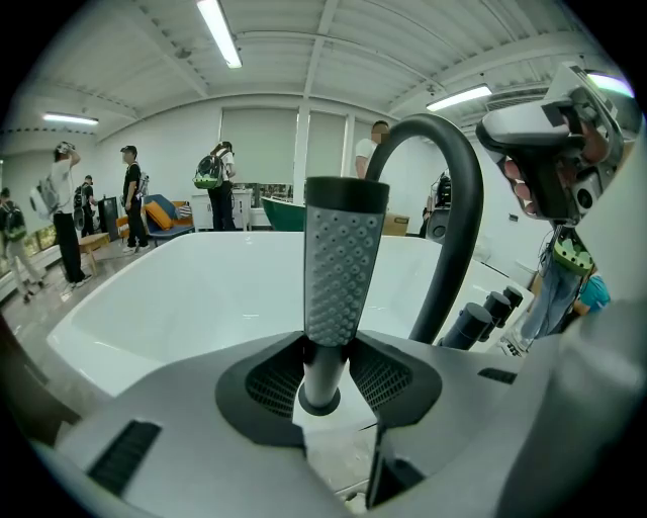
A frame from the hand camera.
sensor-to-surface at (394, 297) distance: 0.9 metres
distance the surface at (424, 287) to the surface at (224, 177): 2.3 metres
viewer distance to the surface at (224, 177): 1.6 metres
range to the surface at (413, 152): 2.9 metres
the surface at (322, 135) depth (from camera): 2.5 metres
the surface at (268, 331) depth: 0.7 metres
d(the surface at (413, 152), the surface at (322, 135)): 2.2 metres
nearer item, the surface at (424, 287) vs the surface at (267, 169): the surface at (424, 287)
